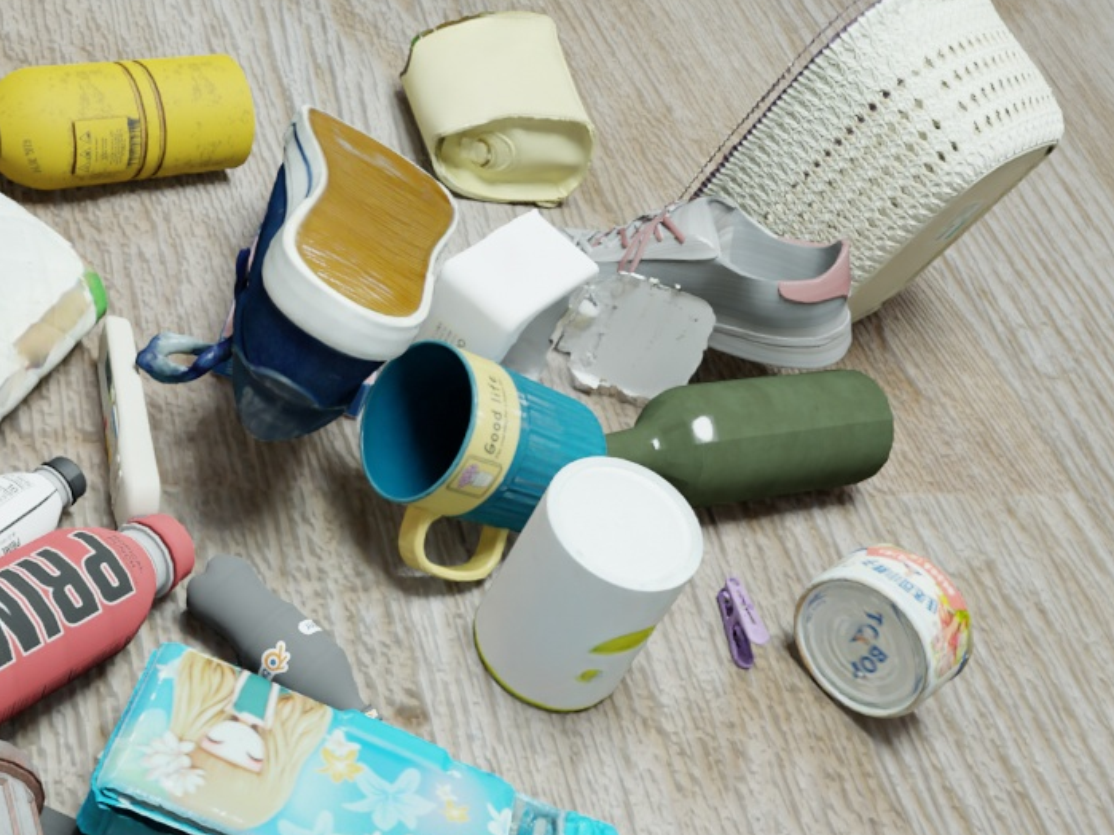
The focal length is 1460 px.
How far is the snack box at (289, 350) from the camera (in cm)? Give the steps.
Endpoints: (280, 187), (304, 434)
Physical span ~ 14.4 cm
Apparent span = sqrt((304 - 280)**2 + (434 - 187)**2) = 248 px
Depth = focal length * physical span / apparent span = 1460 * 14.4 / 248 = 84.8 cm
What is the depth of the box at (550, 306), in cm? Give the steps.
Endpoints: (443, 264), (703, 356)
Physical span ~ 15.9 cm
Apparent span = sqrt((703 - 443)**2 + (356 - 264)**2) = 276 px
Depth = focal length * physical span / apparent span = 1460 * 15.9 / 276 = 84.1 cm
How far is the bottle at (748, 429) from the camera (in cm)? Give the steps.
Endpoints: (607, 453), (893, 422)
Physical span ~ 16.8 cm
Apparent span = sqrt((893 - 607)**2 + (453 - 422)**2) = 288 px
Depth = focal length * physical span / apparent span = 1460 * 16.8 / 288 = 85.2 cm
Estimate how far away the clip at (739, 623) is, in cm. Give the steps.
Endpoints: (729, 577), (752, 667)
Physical span ~ 5.1 cm
Apparent span = sqrt((752 - 729)**2 + (667 - 577)**2) = 93 px
Depth = focal length * physical span / apparent span = 1460 * 5.1 / 93 = 80.1 cm
